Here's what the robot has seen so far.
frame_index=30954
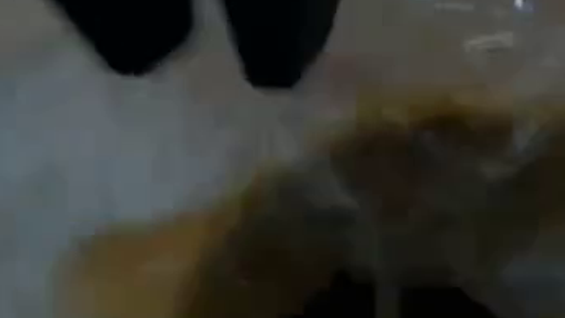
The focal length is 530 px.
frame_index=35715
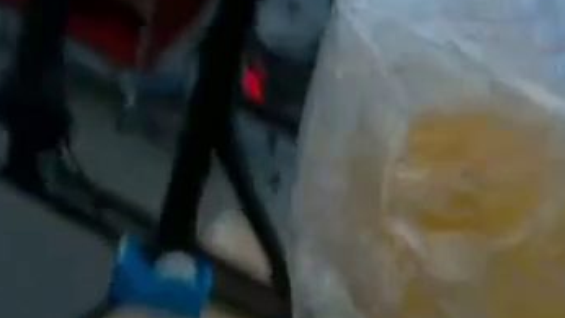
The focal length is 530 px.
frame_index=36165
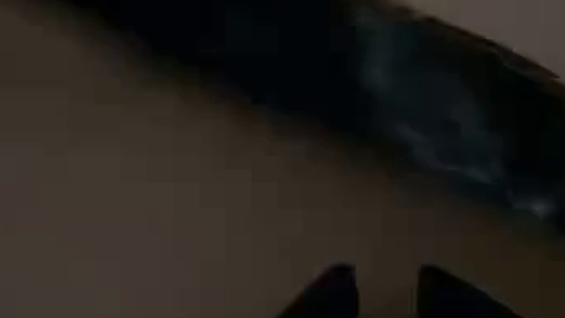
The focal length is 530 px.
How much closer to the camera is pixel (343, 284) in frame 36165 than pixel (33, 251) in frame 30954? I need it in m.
0.081

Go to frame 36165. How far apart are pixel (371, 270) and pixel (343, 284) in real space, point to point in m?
0.018

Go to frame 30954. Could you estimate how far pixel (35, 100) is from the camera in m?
0.168

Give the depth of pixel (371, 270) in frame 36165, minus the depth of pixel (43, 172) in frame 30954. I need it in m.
-0.065

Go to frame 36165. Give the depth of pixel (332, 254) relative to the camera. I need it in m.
0.105

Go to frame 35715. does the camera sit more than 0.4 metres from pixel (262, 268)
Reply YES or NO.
YES

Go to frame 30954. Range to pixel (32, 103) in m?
0.168

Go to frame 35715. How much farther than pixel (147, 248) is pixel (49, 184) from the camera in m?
0.147

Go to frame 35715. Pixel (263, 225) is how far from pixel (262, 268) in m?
0.162

